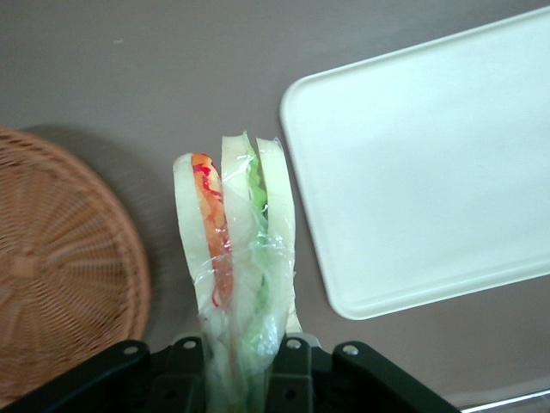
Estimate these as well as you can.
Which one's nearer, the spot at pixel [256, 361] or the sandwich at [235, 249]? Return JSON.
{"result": "spot at pixel [256, 361]"}
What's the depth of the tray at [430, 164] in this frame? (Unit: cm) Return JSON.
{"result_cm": 34.6}
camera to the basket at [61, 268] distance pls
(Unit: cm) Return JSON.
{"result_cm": 35.6}
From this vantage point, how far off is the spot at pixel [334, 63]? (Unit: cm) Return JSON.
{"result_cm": 32.9}
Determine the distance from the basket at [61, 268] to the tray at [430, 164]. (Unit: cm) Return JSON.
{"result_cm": 40.6}
